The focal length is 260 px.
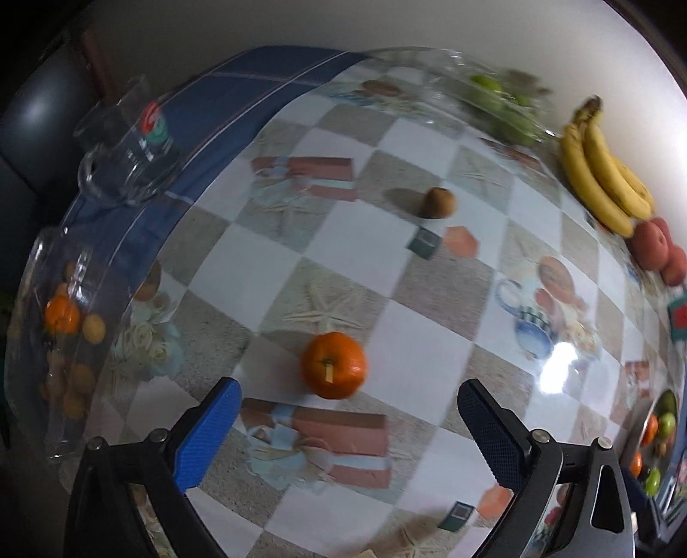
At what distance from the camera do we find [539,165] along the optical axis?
230mm

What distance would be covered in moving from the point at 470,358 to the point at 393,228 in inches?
4.29

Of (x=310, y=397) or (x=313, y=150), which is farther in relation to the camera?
(x=313, y=150)

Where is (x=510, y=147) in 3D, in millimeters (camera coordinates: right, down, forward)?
(195, -186, 232)

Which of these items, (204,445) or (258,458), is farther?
(258,458)

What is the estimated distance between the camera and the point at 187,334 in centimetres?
16.1

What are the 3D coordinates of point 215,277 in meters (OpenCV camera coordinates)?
(-0.096, -0.018, 0.174)

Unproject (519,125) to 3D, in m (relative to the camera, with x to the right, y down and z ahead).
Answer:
(0.197, -0.202, 0.204)

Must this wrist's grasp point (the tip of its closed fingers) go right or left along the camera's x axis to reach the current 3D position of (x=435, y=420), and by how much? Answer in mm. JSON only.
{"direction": "right", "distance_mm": 57}

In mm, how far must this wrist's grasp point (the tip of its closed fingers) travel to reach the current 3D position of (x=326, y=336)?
23

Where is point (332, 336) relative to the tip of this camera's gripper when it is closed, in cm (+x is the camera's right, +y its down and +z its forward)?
(-0.8, -1.6, 1.1)

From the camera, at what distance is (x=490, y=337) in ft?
0.553

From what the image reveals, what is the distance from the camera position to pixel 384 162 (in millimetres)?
206

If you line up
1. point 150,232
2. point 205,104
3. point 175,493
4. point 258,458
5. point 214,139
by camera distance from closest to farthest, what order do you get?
1. point 175,493
2. point 258,458
3. point 150,232
4. point 214,139
5. point 205,104

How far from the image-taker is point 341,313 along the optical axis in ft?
0.559

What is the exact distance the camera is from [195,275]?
174 millimetres

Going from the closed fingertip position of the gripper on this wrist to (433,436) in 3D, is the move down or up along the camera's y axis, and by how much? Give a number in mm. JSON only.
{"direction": "down", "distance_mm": 52}

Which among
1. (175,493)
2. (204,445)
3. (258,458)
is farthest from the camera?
(258,458)

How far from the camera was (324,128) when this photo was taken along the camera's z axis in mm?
215

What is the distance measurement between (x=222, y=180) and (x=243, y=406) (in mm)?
189

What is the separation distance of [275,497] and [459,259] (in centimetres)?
21.2

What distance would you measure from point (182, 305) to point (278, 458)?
0.413ft

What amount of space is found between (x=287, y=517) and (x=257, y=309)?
145 millimetres

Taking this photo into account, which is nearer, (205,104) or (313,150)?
(313,150)

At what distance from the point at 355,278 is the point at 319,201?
2.78 inches

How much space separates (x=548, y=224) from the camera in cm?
19.9

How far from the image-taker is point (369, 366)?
6.34 inches
